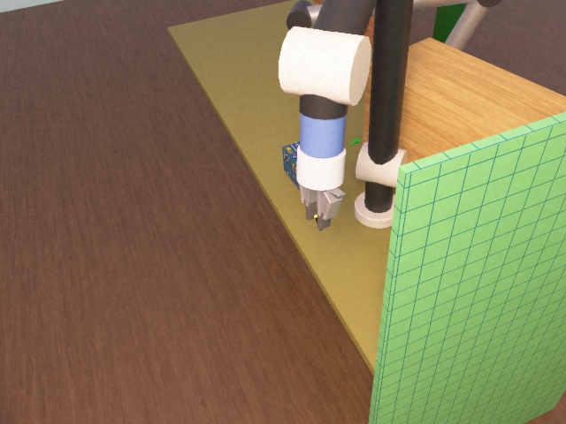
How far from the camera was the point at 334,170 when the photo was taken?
32.26 inches

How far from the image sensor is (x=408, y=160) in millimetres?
1416

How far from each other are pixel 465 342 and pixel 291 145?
756 mm

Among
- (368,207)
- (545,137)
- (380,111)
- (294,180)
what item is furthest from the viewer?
(294,180)

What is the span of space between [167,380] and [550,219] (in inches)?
60.67

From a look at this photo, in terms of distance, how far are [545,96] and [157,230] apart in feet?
6.18

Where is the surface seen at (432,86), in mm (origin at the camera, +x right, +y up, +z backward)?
(379, 319, -1286)

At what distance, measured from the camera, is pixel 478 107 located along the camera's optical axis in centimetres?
120.4

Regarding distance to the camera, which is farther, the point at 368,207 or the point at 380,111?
the point at 368,207

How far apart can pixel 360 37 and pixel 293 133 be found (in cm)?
104.4

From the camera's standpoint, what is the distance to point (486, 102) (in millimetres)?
1215

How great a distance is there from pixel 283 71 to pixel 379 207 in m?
0.72

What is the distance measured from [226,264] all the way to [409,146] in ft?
4.05

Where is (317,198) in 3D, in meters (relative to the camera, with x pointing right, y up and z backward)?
(0.059, 0.023, -0.864)

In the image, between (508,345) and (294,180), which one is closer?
(508,345)

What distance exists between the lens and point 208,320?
7.076ft

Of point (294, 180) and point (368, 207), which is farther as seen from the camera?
point (294, 180)

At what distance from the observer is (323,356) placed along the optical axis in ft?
6.55

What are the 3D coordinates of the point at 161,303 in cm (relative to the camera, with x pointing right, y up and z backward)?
(-53.1, -39.9, -223.7)

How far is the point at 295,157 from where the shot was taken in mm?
1505

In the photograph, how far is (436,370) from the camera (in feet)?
3.76

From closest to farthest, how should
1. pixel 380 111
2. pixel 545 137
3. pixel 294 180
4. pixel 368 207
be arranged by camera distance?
pixel 545 137 → pixel 380 111 → pixel 368 207 → pixel 294 180

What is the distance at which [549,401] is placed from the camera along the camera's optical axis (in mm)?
1707
